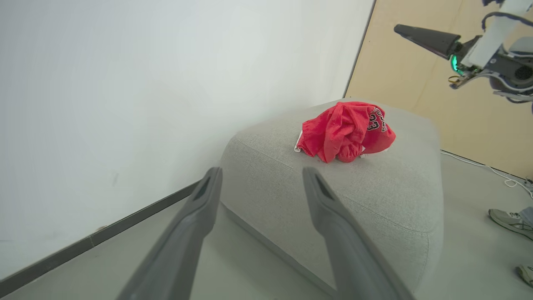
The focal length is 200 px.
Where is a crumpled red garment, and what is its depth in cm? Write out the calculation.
Position in the image: (339, 133)
Opposite edges: (296, 148), (384, 118)
Size in pixels = sqrt((384 - 296)**2 + (148 - 118)**2) = 93 px
True size ~ 19.7 cm
Distance from the camera = focal length * true size / size in pixels = 200 * 19.7 / 93 = 42.4 cm
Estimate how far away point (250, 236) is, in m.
0.676
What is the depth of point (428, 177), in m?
0.480
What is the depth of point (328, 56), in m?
1.311
